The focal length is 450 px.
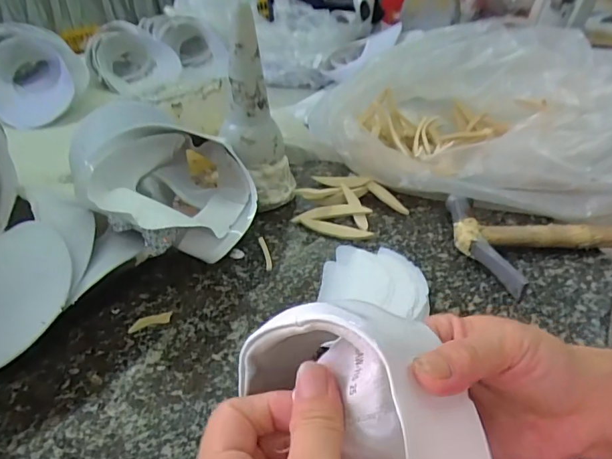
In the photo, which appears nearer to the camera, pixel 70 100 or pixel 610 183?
pixel 610 183

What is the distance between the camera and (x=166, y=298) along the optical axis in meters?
0.395

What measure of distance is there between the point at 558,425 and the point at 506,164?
32.3cm

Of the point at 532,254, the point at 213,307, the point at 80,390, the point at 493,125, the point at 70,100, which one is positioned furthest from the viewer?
the point at 70,100

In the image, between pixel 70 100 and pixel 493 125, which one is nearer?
pixel 493 125

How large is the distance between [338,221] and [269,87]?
1.848 feet

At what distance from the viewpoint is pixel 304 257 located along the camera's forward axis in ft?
1.421

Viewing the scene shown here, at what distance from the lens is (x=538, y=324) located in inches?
13.97

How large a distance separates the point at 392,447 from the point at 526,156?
0.383m

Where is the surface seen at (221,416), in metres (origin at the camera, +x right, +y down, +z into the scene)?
(-0.032, 0.071, 0.173)

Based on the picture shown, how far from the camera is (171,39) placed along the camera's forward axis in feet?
3.358

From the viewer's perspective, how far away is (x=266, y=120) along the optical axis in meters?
0.460

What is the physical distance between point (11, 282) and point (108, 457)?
0.471 feet

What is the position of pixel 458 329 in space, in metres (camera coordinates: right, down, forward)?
(0.072, 0.047, 0.208)

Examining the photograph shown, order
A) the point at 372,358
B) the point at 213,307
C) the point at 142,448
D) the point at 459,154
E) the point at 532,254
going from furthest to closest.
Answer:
the point at 459,154, the point at 532,254, the point at 213,307, the point at 142,448, the point at 372,358

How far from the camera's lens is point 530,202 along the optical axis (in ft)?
1.463

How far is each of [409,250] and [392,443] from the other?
290 mm

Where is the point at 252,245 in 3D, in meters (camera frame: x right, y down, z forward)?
(-0.052, 0.016, 0.449)

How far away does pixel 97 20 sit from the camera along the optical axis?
2.271m

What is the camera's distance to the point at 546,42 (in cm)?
60.2

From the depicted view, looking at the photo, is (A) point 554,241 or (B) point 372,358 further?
(A) point 554,241

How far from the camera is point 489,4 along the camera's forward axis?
1431 mm

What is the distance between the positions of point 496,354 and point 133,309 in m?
0.304
